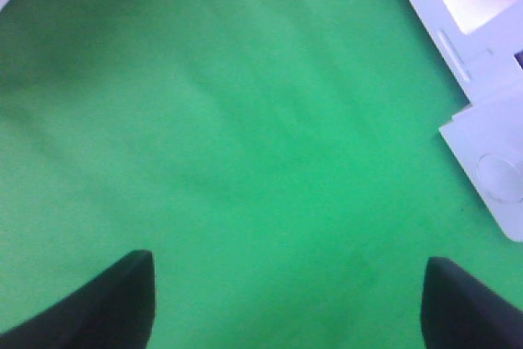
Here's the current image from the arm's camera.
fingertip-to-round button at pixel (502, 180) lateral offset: right: 125 millimetres
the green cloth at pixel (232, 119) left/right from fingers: left: 37 millimetres
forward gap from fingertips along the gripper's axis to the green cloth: 188 millimetres
